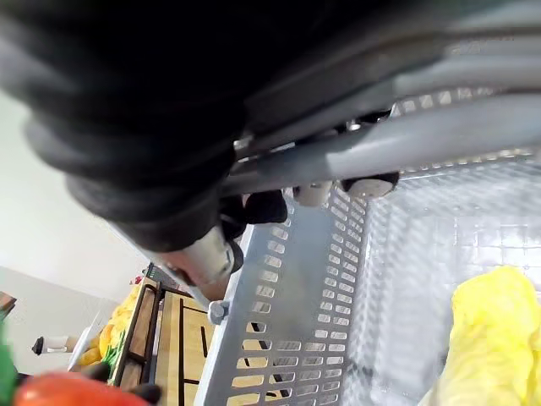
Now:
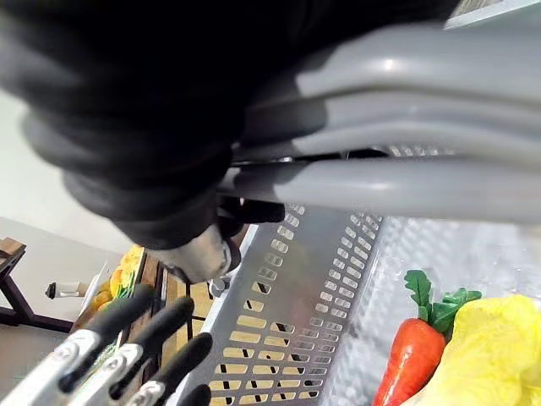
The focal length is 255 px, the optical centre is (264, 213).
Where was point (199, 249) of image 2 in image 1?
on the gripper
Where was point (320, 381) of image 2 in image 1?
out of view
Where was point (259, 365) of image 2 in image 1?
out of view
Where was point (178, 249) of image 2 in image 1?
on the gripper
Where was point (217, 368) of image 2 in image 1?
out of view
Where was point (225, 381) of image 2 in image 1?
out of view
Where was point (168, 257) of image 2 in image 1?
on the gripper
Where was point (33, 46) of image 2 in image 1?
on the gripper
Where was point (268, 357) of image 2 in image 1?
out of view
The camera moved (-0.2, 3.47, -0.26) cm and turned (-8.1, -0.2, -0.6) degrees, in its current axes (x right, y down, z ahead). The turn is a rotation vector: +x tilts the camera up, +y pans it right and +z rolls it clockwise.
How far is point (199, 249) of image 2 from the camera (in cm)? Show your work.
Match in image 1: it moves with the camera, so can't triangulate
Depth ~ 8.7 cm
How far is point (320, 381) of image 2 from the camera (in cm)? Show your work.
Match in image 1: out of view, so can't triangulate
Depth ~ 28.9 cm
